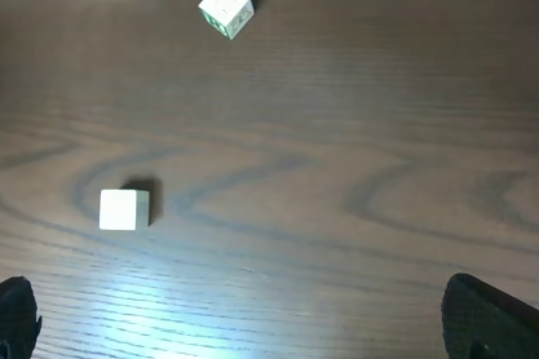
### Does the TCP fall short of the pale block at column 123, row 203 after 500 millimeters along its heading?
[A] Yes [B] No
[B] No

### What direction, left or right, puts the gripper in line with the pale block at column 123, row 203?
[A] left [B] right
[A] left

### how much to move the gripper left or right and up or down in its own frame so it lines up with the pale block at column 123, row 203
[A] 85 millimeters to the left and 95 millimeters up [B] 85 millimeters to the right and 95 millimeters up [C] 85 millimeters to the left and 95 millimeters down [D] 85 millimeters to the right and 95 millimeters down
[C] 85 millimeters to the left and 95 millimeters down

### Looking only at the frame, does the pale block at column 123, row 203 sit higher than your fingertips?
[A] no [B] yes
[B] yes

